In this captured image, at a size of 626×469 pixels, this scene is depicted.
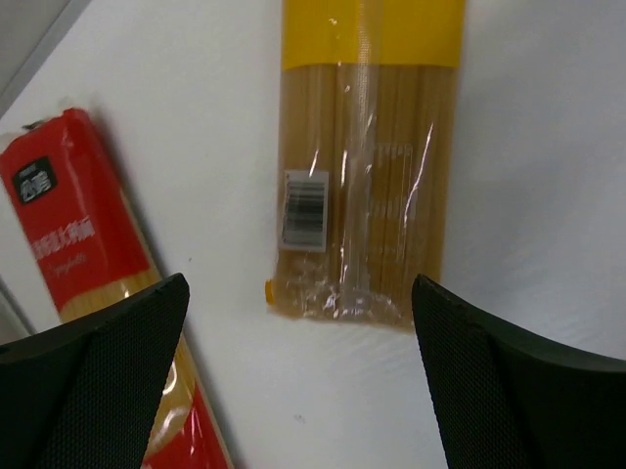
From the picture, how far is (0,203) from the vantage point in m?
0.28

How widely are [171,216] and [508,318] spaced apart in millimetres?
199

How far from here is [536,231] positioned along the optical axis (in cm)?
18.0

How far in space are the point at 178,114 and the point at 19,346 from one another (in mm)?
174

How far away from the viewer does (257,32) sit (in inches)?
7.94

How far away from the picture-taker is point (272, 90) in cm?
20.5

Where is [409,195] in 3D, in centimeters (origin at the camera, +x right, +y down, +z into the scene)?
(4.3, -1.9, 17.2)

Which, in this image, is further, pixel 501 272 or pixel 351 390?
pixel 351 390

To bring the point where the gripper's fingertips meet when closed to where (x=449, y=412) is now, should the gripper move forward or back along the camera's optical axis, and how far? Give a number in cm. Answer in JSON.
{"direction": "back", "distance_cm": 4.4}

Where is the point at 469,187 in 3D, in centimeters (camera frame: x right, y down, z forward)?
(7.6, -2.5, 18.6)

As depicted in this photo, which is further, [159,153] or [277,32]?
[159,153]

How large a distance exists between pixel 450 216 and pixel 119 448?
164mm

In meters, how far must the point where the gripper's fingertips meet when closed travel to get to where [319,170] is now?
0.06

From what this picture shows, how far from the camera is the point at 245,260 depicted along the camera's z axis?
0.749 feet

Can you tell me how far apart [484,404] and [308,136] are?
0.13 m

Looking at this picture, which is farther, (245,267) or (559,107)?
(245,267)

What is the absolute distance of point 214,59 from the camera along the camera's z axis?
0.21m

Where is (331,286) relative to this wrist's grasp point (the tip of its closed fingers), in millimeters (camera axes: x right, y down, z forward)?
(15, 7, 35)

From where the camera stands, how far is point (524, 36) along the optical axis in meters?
0.17

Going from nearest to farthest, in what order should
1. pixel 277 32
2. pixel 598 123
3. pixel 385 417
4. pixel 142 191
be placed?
1. pixel 598 123
2. pixel 277 32
3. pixel 385 417
4. pixel 142 191

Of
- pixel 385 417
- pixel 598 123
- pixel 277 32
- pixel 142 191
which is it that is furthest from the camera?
pixel 142 191

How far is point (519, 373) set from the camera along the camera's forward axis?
0.228 feet

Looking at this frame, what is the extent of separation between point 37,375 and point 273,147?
6.42 inches

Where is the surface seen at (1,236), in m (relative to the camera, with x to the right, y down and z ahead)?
(-0.235, -0.001, 0.286)

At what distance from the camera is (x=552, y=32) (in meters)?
0.17

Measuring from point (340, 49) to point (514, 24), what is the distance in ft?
0.26

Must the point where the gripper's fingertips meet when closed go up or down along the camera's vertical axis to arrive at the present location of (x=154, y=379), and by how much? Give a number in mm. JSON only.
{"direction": "down", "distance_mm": 27}
